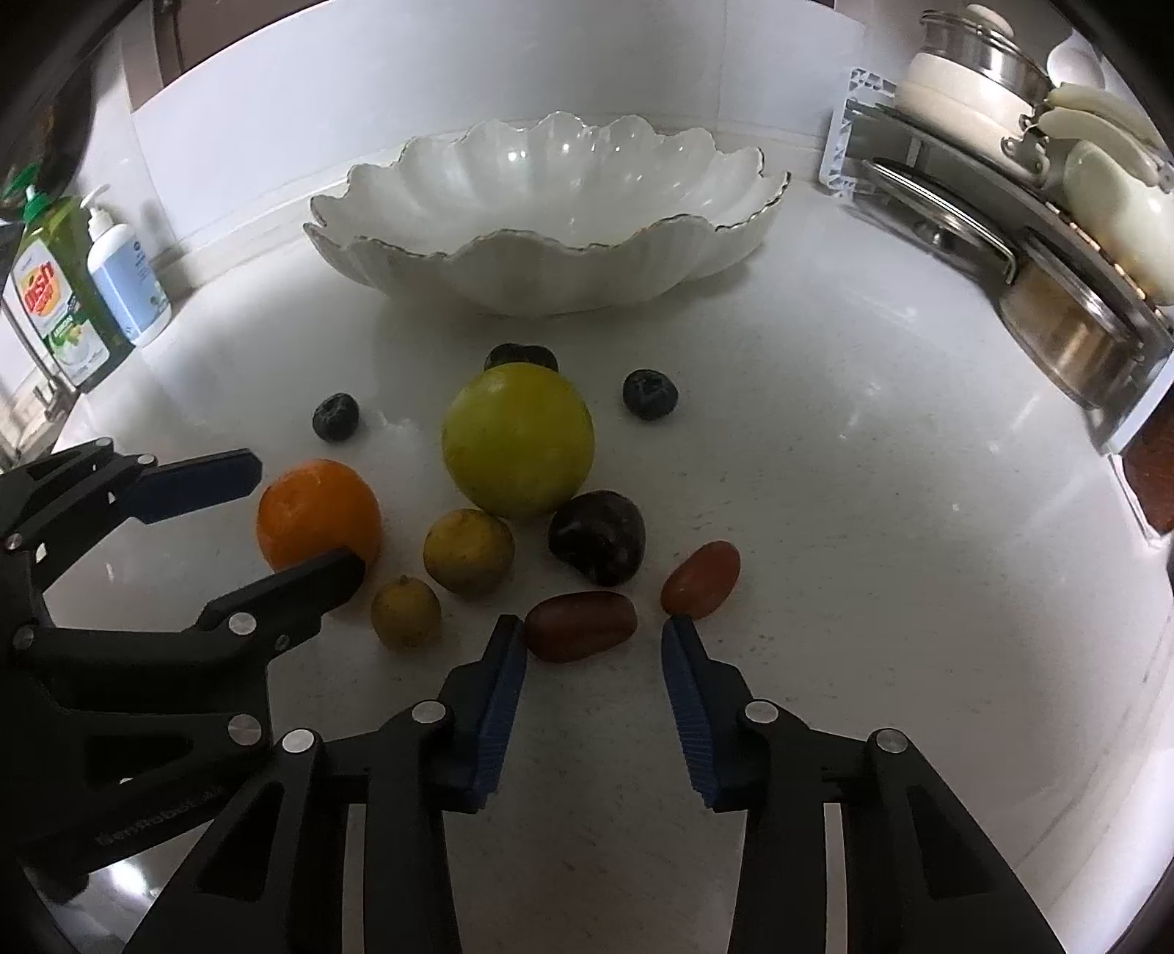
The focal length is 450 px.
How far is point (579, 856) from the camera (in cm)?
9.7
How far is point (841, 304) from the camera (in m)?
0.234
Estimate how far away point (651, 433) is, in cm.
17.4
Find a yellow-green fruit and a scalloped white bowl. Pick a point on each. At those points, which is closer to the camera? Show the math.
Yellow-green fruit: pixel (519, 435), depth ≈ 12.3 cm
Scalloped white bowl: pixel (556, 216), depth ≈ 27.8 cm
Compare the depths: 12.3 < 27.8
Closer: yellow-green fruit
